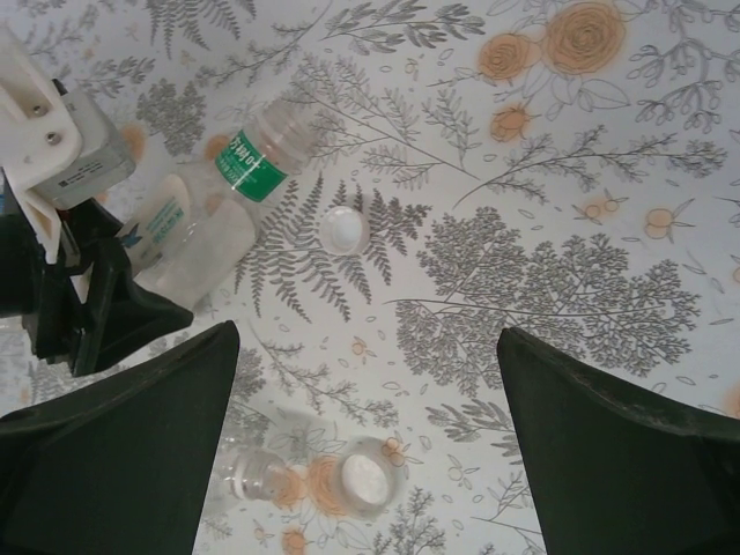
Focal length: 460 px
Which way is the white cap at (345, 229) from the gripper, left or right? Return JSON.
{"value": "left"}
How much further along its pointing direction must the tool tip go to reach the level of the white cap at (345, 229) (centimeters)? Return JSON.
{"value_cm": 12.9}
